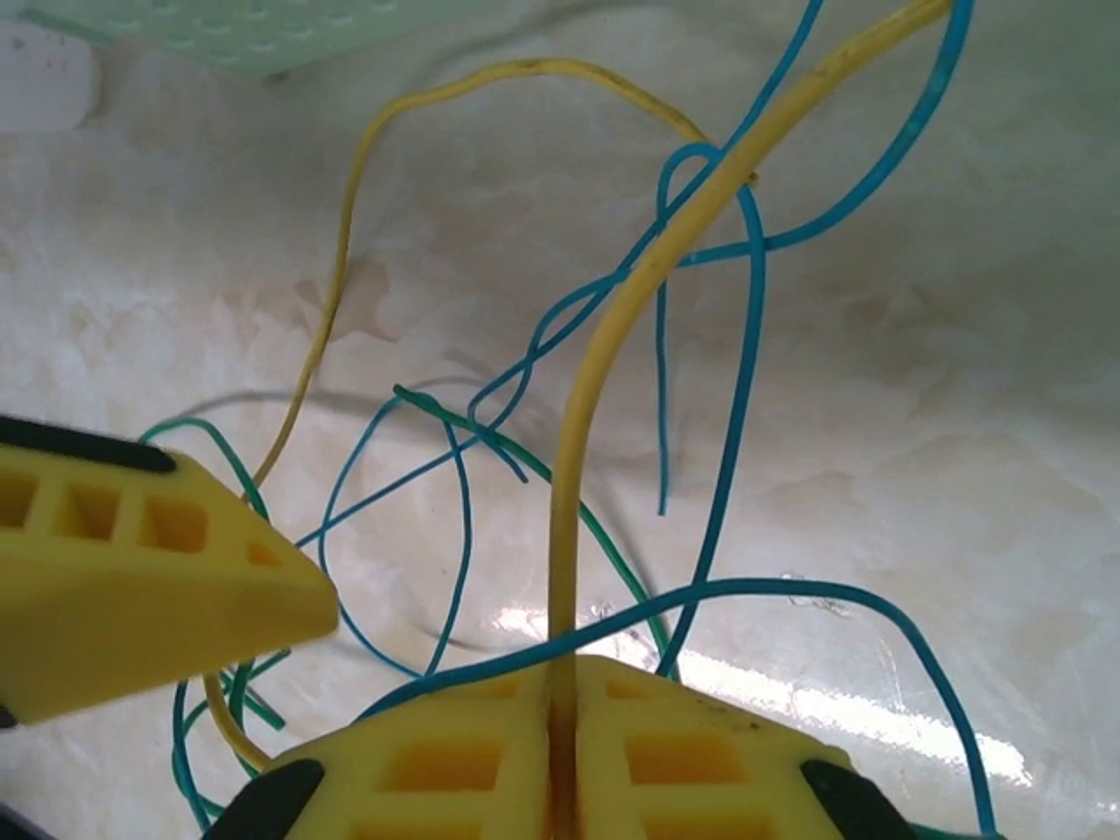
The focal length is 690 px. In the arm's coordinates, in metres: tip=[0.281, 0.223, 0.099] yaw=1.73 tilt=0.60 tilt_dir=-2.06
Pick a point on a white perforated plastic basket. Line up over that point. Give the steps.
White perforated plastic basket: pixel (247, 35)
Where the gripper would land: (731, 536)
Offset right in the image ≈ -0.128 m
Offset up in the image ≈ 0.132 m
Image right, in the arm's axes = (cos(yaw), sin(yaw)) = (cos(1.73), sin(1.73)) = (-0.159, 0.987)
Image up, in the arm's axes = (-sin(yaw), cos(yaw)) = (-0.987, -0.159)
Move = offset right × image right + offset up × image up = -0.128 × (-0.159, 0.987) + 0.132 × (-0.987, -0.159) = (-0.110, -0.147) m
Target = tip + move = (0.281, 0.223) + (-0.110, -0.147) = (0.171, 0.076) m
Length of the move = √((-0.110)² + (-0.147)²) = 0.184 m
Lined up already (within 0.02 m)? 0.184 ≥ 0.02, so no
